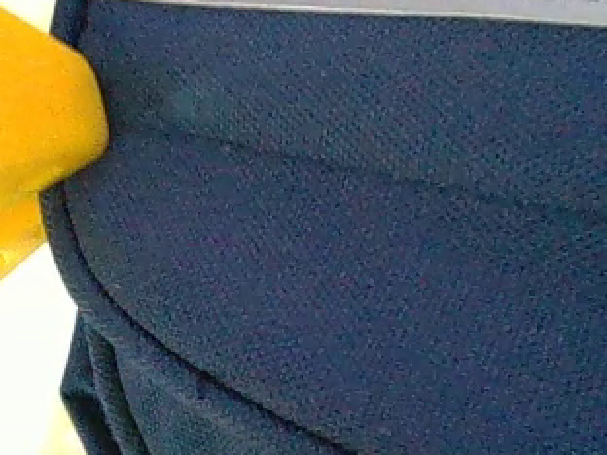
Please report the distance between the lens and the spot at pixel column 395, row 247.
approximately 8.5 cm
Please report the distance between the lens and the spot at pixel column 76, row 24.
approximately 11.6 cm
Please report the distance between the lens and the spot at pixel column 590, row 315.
approximately 7.2 cm
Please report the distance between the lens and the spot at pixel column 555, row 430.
approximately 6.8 cm
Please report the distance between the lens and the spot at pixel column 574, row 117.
approximately 7.7 cm
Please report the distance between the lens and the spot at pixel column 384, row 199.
approximately 8.8 cm
